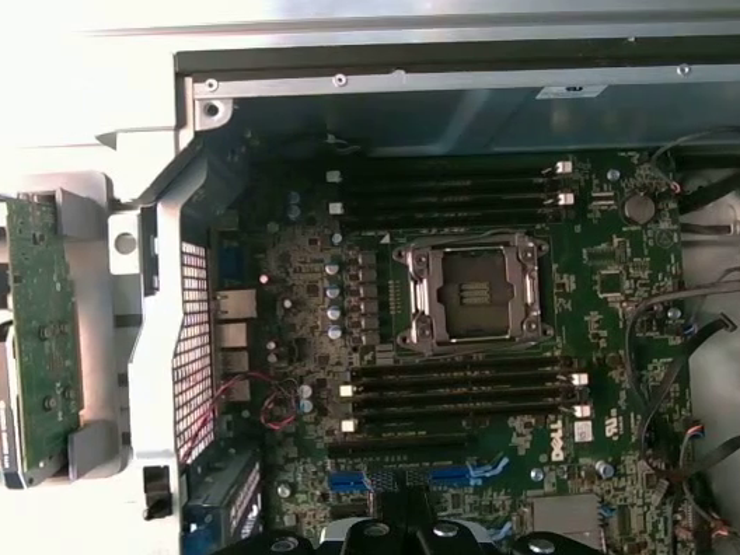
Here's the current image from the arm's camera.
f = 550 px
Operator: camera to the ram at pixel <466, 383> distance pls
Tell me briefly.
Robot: Roughly 35.8 centimeters.
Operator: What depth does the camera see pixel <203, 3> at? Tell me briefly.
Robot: Approximately 38.5 centimeters.
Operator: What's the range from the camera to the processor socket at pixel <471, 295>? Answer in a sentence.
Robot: That's 35.9 centimeters.
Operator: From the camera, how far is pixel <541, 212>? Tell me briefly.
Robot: Around 36.3 centimeters.
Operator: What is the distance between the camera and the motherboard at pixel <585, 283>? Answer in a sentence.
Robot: I'd estimate 36.4 centimeters.
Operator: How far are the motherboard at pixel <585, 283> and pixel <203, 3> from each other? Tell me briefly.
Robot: approx 32.6 centimeters
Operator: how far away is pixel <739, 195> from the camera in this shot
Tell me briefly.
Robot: Approximately 38.4 centimeters.
